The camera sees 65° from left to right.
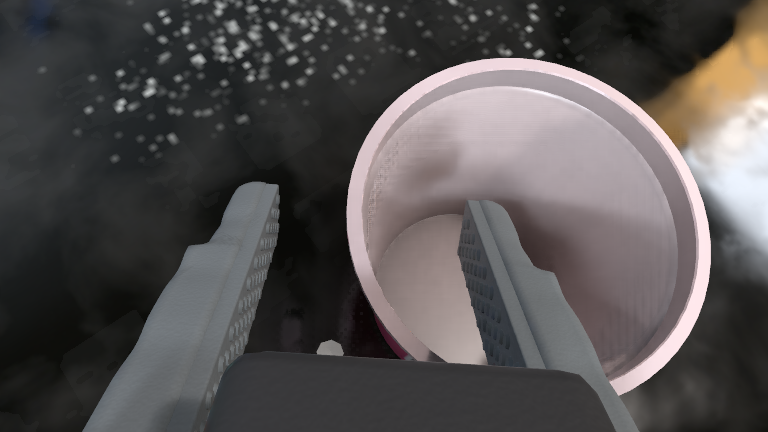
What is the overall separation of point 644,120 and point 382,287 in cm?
11.9

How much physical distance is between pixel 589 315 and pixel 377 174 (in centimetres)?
9.0

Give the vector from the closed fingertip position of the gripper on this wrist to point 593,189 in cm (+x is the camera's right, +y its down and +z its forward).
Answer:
(7.3, -1.0, 3.0)

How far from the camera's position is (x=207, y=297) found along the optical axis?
0.361ft

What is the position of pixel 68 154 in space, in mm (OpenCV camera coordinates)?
(-134, -26, 255)

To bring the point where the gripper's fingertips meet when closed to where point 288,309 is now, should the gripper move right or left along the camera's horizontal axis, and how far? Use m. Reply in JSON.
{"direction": "left", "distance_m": 0.035}

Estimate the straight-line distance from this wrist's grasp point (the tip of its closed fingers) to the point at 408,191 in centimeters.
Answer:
5.2

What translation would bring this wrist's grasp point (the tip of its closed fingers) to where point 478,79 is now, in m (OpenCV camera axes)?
(0.031, -0.040, 0.005)

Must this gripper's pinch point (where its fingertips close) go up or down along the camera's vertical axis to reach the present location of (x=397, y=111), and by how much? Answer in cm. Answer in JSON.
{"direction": "up", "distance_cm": 2.9}

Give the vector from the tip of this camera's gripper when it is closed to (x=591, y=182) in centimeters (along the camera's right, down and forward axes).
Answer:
(7.2, -1.2, 2.9)

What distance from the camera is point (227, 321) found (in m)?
0.106

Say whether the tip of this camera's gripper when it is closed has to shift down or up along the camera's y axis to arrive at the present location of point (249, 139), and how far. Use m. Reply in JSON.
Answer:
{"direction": "up", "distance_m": 0.034}

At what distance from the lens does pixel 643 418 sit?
0.239 m

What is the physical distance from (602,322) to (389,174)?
0.082 metres

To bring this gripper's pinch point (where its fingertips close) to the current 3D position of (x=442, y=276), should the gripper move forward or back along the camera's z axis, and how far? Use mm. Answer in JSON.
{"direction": "forward", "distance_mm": 79}

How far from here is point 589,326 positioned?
0.198 meters

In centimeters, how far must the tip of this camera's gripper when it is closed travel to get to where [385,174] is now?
1.9

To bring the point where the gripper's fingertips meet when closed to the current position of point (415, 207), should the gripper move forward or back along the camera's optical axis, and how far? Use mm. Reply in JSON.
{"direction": "forward", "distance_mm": 70}

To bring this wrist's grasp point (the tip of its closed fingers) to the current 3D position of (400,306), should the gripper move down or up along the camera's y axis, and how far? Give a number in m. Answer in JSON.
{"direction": "down", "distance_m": 0.036}

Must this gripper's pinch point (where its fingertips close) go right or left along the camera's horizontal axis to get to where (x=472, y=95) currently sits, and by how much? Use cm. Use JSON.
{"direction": "right", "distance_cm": 3.0}
